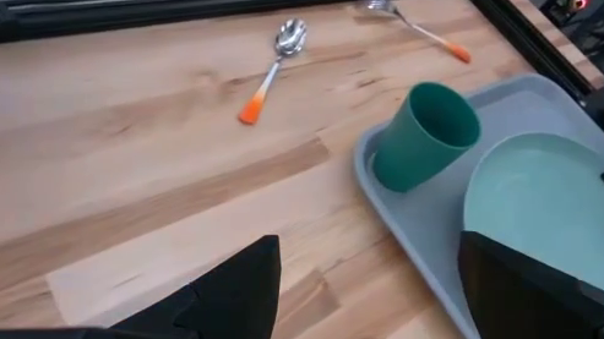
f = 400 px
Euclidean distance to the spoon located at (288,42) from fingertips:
16.5 in
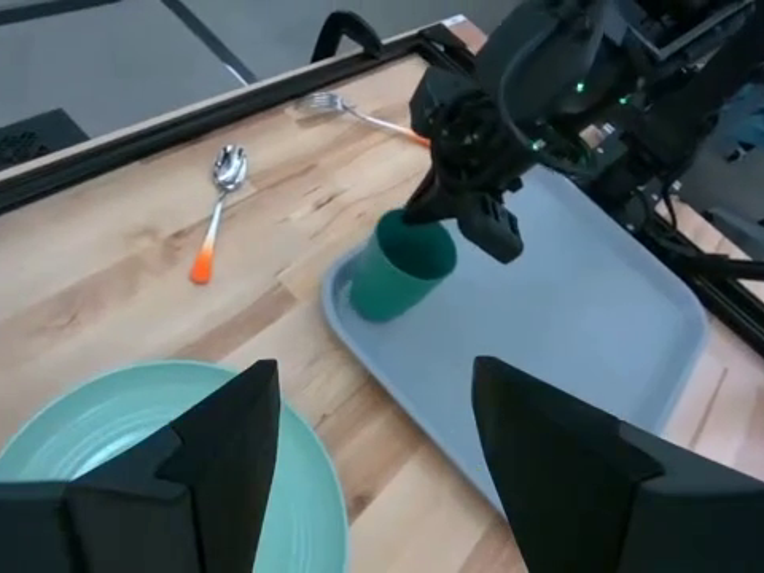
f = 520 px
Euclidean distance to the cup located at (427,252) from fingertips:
15.0 in
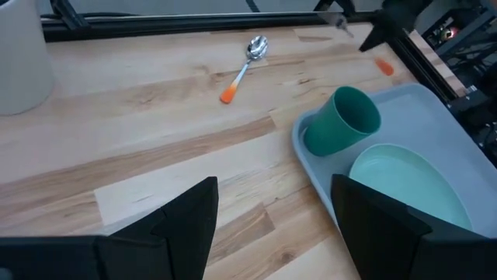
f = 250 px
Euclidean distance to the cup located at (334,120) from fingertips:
9.7 in
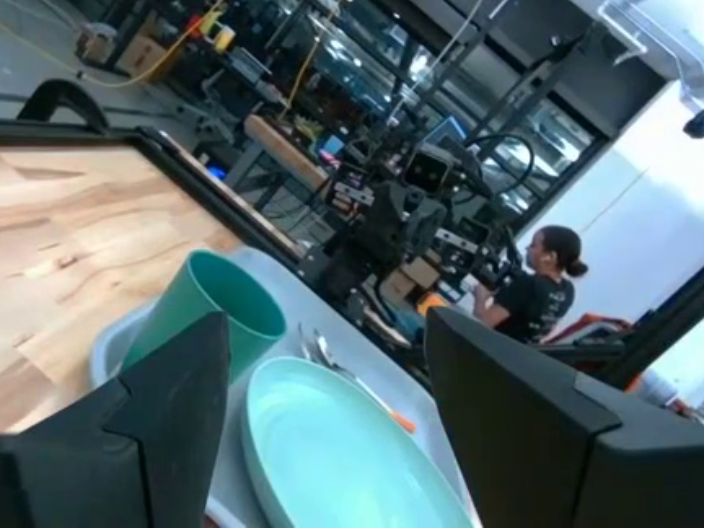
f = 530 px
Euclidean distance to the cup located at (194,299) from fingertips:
7.9 in
